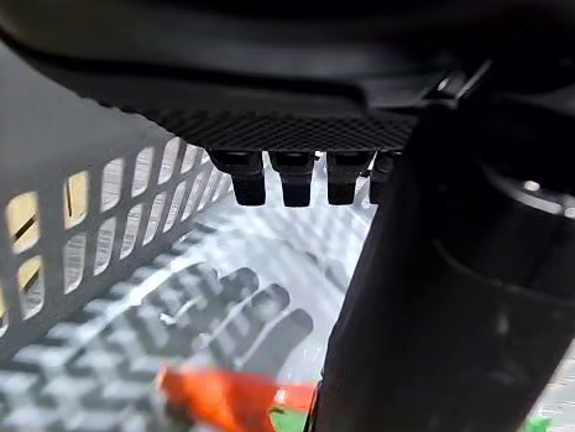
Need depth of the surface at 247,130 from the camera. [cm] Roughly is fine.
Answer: 8
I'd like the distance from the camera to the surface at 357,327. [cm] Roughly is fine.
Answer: 7
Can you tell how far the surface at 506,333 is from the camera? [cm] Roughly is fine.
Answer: 5
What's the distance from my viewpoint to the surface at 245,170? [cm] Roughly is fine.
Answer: 13
